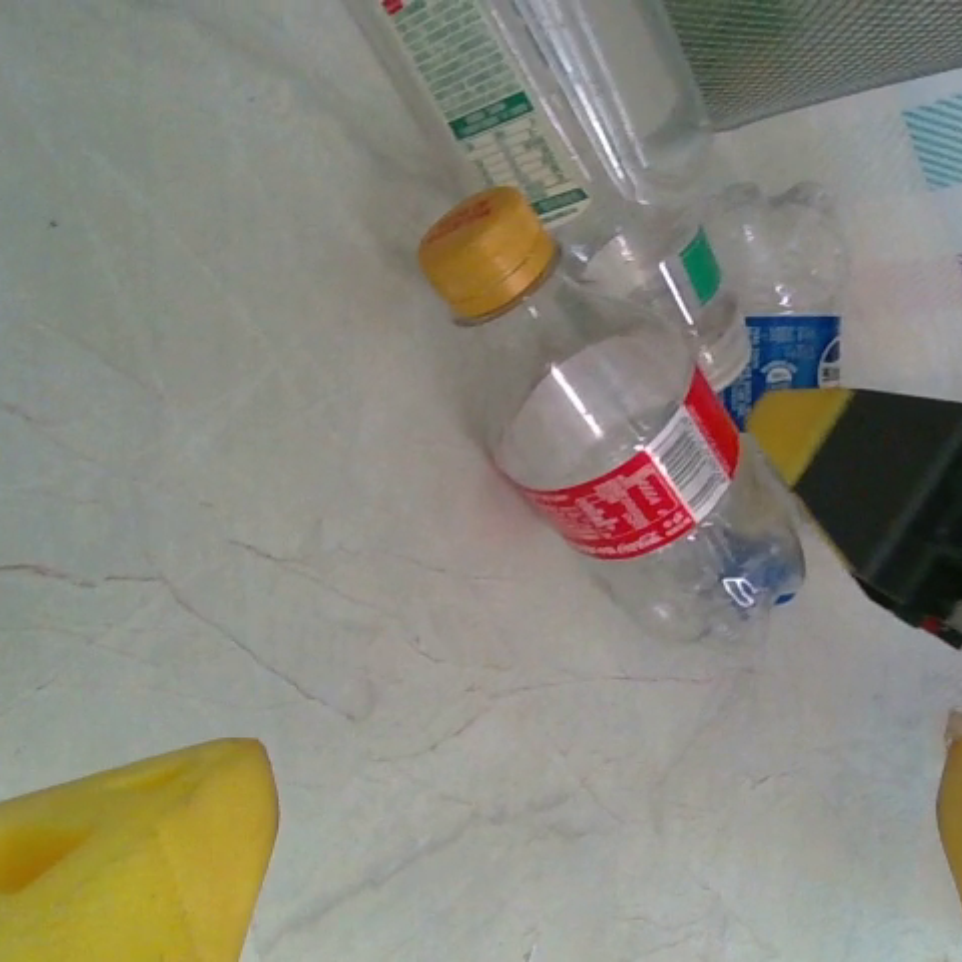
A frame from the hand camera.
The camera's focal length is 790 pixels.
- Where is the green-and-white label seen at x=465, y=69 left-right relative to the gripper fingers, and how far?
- left by 3.2 centimetres
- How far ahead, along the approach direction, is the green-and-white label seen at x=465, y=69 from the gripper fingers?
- approximately 14.2 centimetres
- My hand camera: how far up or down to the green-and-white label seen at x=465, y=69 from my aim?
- up by 7.9 centimetres
